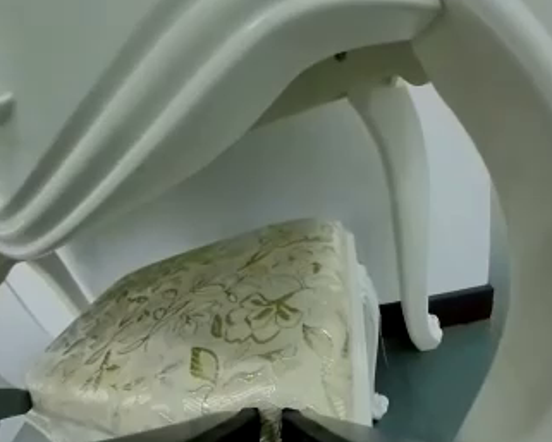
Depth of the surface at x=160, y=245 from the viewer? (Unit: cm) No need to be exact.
I'd say 64 centimeters.
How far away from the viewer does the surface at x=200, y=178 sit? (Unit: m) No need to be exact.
It's roughly 0.56 meters from the lens.
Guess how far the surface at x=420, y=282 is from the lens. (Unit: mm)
Roughly 455 millimeters.
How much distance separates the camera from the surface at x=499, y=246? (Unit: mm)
It's roughly 518 millimeters from the lens.
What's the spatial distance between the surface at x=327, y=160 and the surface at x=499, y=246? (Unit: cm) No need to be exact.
Just about 47 centimeters.
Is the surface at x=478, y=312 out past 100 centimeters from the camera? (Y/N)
N.
